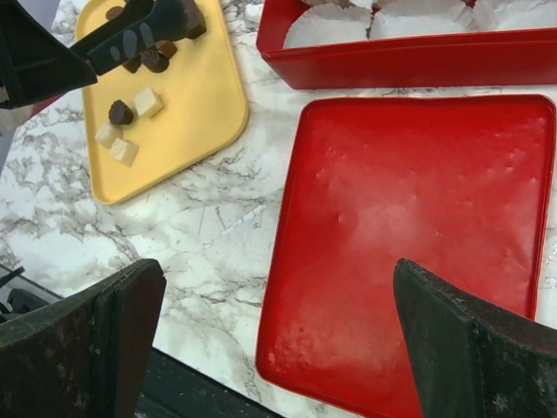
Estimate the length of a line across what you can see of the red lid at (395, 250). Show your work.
Actual size ≈ 20.2 cm
Endpoints: (278, 231), (538, 275)
Apparent size = √((538 - 278)² + (275 - 231)²) = 264 px
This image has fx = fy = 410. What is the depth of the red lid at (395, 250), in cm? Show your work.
Distance = focal length × actual size / apparent size = 410 × 20.2 / 264 = 31.4 cm
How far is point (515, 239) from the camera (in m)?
0.286
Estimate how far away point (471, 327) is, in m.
0.084
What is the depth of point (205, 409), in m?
0.374
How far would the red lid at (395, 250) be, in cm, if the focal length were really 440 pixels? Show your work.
Distance = focal length × actual size / apparent size = 440 × 20.2 / 264 = 33.7 cm
